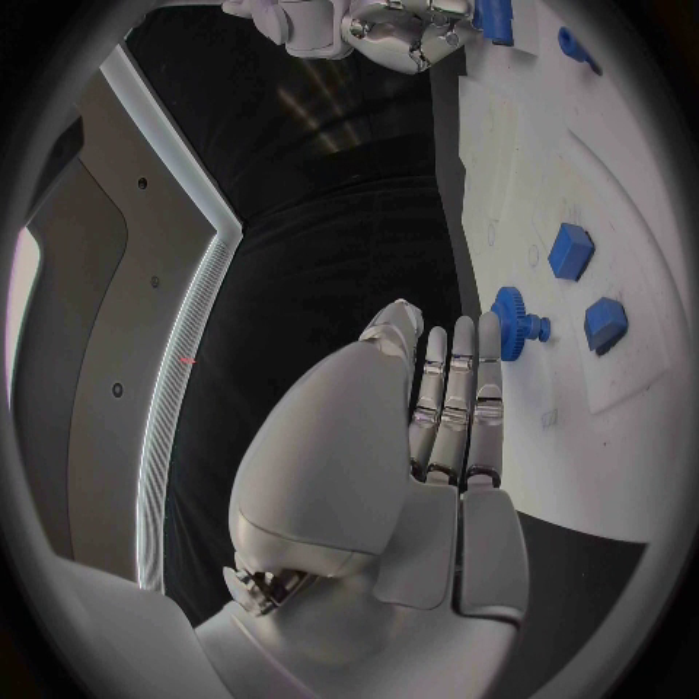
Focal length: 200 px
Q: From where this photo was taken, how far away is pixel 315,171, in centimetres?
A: around 112.6 centimetres
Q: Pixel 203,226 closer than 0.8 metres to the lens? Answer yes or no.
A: no
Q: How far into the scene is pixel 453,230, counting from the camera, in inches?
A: around 14.9 inches
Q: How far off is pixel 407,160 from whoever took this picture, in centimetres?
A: around 94.4 centimetres
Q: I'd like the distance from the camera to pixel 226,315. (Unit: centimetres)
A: around 125.1 centimetres
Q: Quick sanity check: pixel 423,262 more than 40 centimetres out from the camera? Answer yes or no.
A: yes
